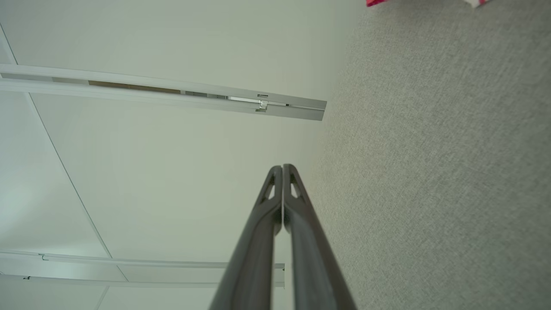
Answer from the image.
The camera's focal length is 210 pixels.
When you look at this photo, can you tell me which of the two, the surface at x=339, y=162 or the surface at x=421, y=175, is positioned farther away from the camera that took it?

the surface at x=339, y=162

the depth at the surface at x=249, y=65, in cm? Round it.

66 cm

Who's closer to the camera, the surface at x=511, y=207 or the surface at x=414, y=82?

the surface at x=511, y=207

Compute the depth of the surface at x=170, y=66 in camera coordinates. Use cm. Round it.

65 cm

Checking: how far is the surface at x=344, y=209 from my camera right now, in cm? Round it.

28 cm

How far off is the surface at x=511, y=207 from the surface at x=339, y=162, in cm? Round it.

21 cm

